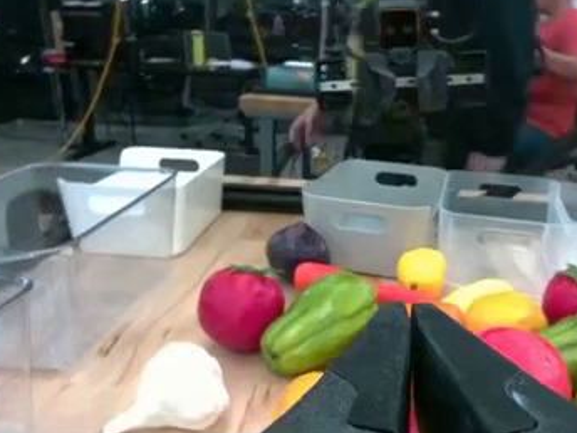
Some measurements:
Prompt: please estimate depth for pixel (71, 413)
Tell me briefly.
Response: I'd estimate 0.371m.

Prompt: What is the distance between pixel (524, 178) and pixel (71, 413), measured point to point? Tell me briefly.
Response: Roughly 0.571m in a straight line.

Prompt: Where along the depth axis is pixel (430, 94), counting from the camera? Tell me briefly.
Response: Maybe 0.529m.

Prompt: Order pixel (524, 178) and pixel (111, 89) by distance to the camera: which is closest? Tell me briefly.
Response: Pixel (524, 178) is the nearer one.

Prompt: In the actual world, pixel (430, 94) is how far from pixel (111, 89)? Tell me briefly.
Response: The distance is about 3.766m.

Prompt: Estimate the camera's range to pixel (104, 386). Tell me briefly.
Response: 0.399m or so.

